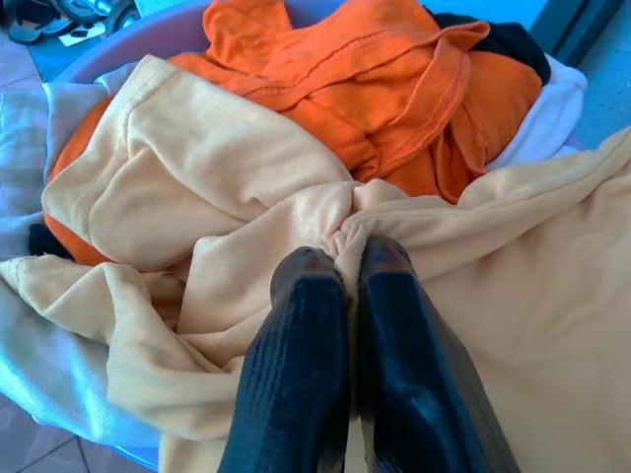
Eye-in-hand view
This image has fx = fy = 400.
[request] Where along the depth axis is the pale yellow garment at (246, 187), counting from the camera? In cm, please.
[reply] approx. 13.1 centimetres
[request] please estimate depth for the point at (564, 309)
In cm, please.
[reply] approx. 12.1 centimetres
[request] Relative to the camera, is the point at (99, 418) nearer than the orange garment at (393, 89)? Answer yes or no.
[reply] yes
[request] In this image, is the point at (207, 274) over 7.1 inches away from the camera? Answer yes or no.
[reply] no
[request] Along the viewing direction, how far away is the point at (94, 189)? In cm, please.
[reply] approx. 14.1 centimetres
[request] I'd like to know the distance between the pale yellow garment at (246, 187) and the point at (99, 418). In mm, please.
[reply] approx. 96 millimetres
